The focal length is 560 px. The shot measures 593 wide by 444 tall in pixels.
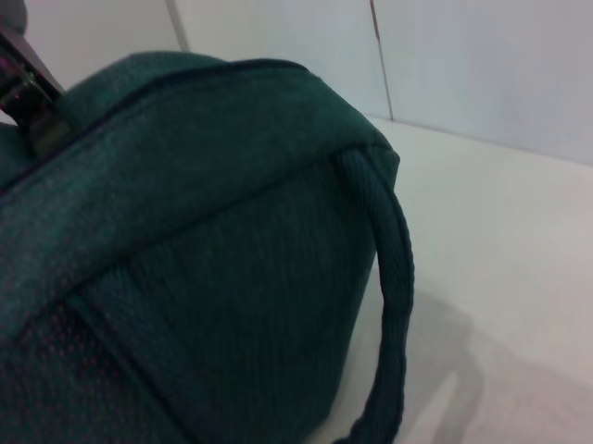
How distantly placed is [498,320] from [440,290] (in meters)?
0.052

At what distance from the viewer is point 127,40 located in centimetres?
134.9

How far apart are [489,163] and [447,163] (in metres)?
0.043

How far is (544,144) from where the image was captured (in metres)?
0.541

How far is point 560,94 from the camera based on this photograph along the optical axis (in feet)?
1.646

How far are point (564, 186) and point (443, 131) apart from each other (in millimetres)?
192

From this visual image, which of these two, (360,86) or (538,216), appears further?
(360,86)

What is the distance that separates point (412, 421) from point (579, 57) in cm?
33.5

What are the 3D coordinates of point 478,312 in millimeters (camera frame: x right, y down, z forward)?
(122, 61, 390)

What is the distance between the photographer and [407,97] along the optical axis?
0.691 metres

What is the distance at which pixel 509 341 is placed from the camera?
1.181 feet

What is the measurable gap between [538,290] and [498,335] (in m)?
0.051

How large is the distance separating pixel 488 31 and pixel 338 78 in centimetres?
29.8

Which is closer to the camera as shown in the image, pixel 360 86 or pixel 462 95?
pixel 462 95

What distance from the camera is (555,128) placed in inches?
20.54

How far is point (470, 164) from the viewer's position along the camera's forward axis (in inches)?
22.77

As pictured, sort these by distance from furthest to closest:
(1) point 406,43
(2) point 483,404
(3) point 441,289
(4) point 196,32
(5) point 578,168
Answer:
(4) point 196,32 > (1) point 406,43 > (5) point 578,168 > (3) point 441,289 > (2) point 483,404

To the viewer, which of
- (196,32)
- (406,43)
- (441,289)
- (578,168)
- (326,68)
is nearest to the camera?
(441,289)

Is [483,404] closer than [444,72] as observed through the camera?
Yes

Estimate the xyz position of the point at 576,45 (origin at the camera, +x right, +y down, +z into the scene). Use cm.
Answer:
(22.6, -14.7, 46.7)

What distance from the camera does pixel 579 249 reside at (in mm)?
416

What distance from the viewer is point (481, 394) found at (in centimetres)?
33.2

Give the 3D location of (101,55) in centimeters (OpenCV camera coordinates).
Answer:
(-47.9, -40.2, 134.8)
